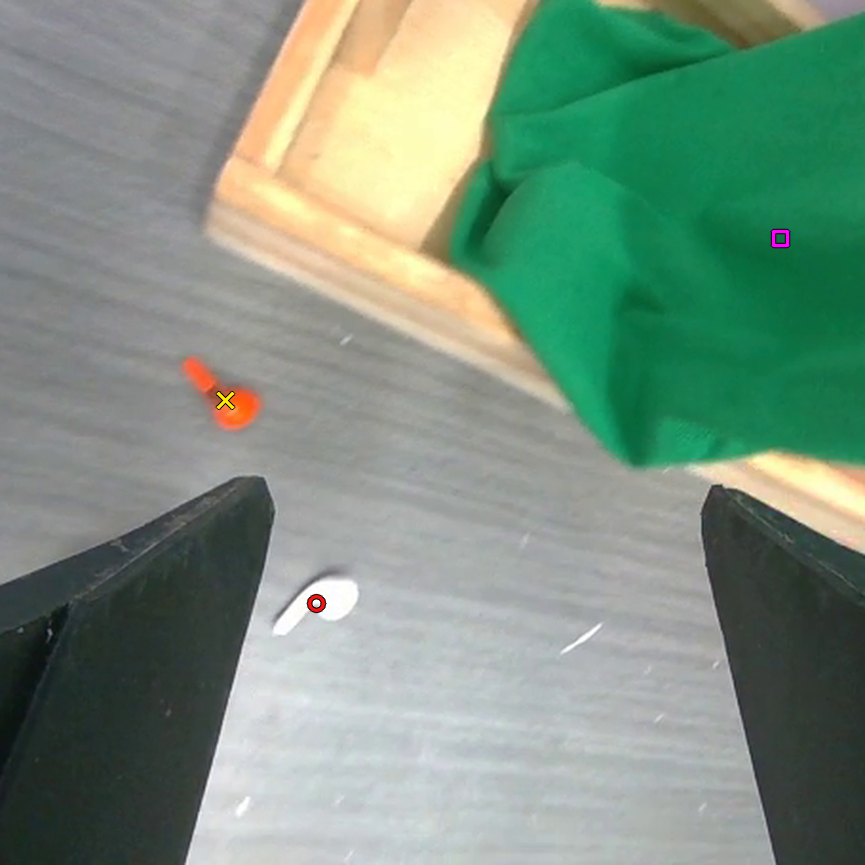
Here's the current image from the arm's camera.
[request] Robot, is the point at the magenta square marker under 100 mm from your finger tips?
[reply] No.
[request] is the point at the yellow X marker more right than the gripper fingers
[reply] No.
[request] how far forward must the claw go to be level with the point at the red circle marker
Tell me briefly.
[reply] 48 mm from the fingertips.
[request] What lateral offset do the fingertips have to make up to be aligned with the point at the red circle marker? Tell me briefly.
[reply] 69 mm left, more or less.
